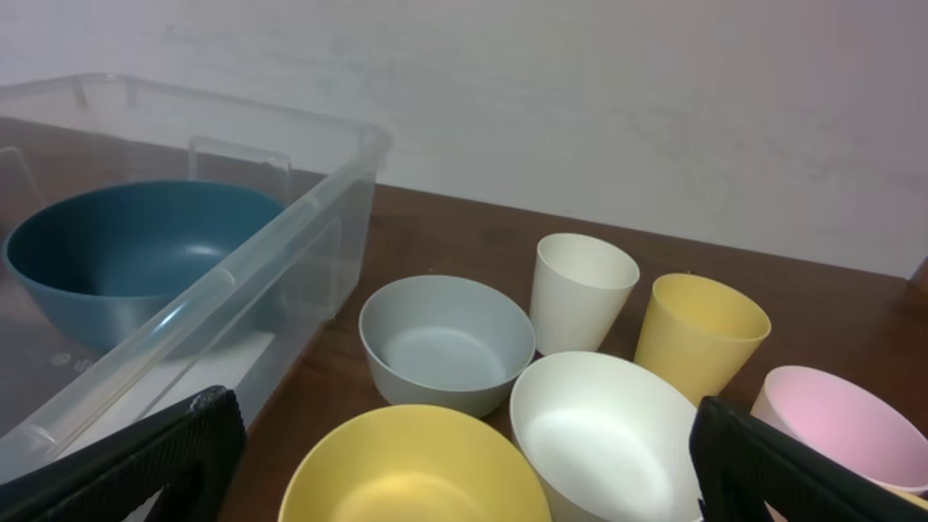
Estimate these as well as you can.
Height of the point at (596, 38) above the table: 215 mm.
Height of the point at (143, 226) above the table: 48 mm.
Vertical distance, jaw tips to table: 172 mm.
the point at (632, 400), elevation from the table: 29 mm.
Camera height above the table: 250 mm.
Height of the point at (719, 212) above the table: 45 mm.
